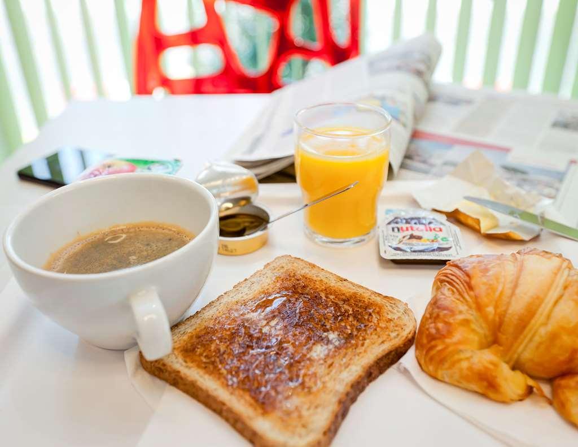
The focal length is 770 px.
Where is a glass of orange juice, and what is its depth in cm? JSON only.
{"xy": [341, 165], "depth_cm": 51.9}
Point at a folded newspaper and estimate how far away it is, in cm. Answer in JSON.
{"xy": [344, 85], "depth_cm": 75.4}
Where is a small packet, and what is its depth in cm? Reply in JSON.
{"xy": [130, 166], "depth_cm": 61.8}
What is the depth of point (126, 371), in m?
0.442
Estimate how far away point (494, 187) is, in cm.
57.4
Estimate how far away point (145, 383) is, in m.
0.433
